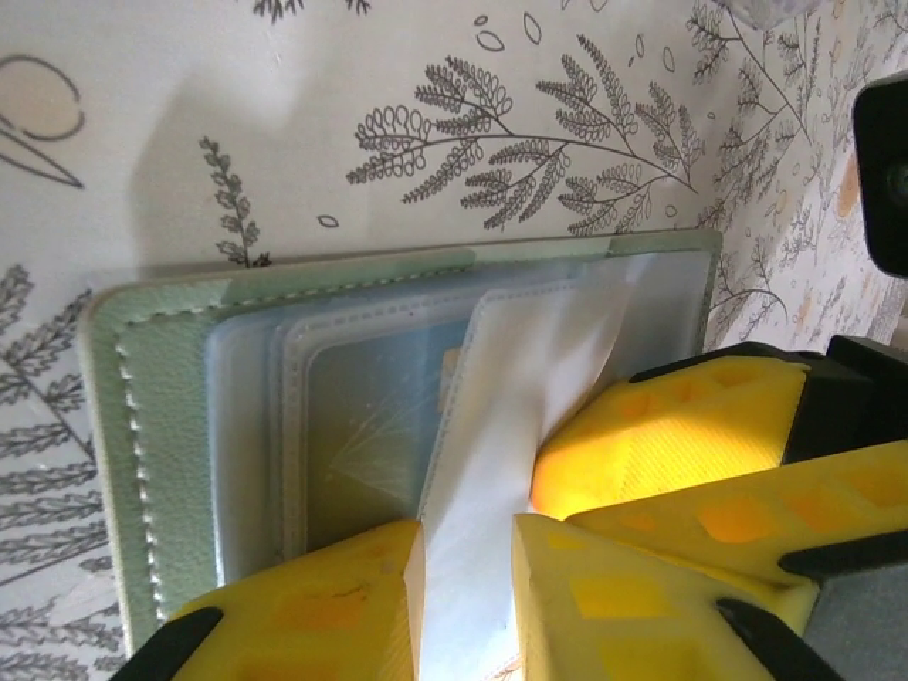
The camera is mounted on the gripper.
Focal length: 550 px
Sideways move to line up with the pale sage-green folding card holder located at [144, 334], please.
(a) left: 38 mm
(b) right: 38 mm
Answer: a
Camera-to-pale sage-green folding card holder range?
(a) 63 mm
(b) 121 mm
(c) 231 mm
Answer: a
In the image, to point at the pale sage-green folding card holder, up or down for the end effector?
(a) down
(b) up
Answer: b
